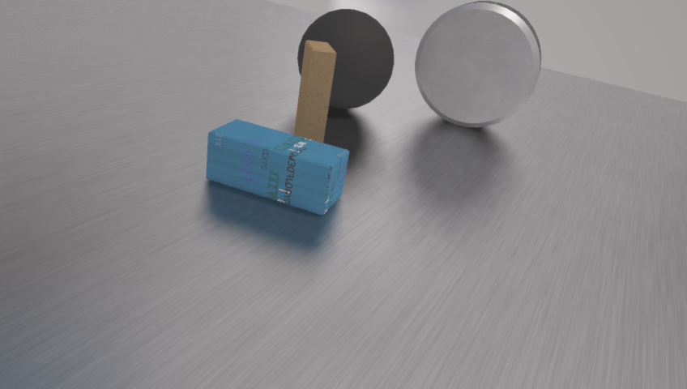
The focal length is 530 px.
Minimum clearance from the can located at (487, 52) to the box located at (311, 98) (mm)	125mm
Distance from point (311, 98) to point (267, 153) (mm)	44mm
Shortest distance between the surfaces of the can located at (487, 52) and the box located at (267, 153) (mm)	162mm
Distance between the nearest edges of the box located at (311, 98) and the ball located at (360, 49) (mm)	66mm
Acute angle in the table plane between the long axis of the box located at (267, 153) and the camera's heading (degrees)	74 degrees
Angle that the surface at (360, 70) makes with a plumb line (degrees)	0 degrees
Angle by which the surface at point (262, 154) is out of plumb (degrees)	0 degrees
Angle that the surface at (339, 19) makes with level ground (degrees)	33 degrees
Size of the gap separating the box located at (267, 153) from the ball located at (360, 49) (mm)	104mm
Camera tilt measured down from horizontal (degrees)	25 degrees
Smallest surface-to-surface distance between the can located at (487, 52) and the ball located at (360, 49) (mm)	18mm
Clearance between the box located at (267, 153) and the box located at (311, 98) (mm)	16mm
